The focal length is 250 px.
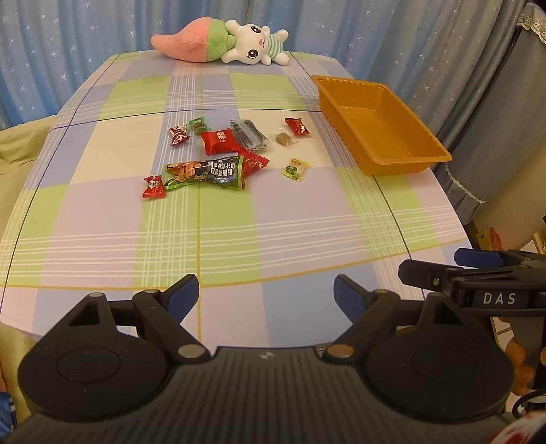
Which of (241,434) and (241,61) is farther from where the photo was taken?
(241,61)

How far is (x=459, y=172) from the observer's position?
109.1 cm

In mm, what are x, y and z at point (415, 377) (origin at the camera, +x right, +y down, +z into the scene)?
(36, 38, 44)

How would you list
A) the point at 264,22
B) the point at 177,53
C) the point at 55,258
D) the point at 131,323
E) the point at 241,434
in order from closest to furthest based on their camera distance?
the point at 241,434 → the point at 131,323 → the point at 55,258 → the point at 177,53 → the point at 264,22

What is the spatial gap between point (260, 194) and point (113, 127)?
1.069 ft

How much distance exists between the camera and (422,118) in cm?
115.6

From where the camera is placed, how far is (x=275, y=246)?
0.317 m

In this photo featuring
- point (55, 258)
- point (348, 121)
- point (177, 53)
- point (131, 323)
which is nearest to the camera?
point (131, 323)

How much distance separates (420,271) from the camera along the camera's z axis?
0.496ft

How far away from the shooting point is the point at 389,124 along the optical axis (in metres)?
0.526

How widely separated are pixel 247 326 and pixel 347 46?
1069mm

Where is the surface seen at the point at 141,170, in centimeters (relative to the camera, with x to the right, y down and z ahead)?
(-19.4, -7.1, 35.8)

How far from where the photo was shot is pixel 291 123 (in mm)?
453

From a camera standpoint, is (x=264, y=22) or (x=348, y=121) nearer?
(x=348, y=121)

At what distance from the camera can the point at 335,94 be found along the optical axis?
51.4cm

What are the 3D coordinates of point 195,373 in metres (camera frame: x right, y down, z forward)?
(-0.017, 0.037, 0.051)

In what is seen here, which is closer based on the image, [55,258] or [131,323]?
[131,323]

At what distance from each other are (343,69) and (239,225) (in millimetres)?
701

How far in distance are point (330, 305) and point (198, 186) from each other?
0.239m

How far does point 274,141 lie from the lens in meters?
0.436

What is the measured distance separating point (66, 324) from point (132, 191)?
31.0 cm

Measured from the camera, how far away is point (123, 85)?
0.502 m

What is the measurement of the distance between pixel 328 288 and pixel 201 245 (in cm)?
16.1
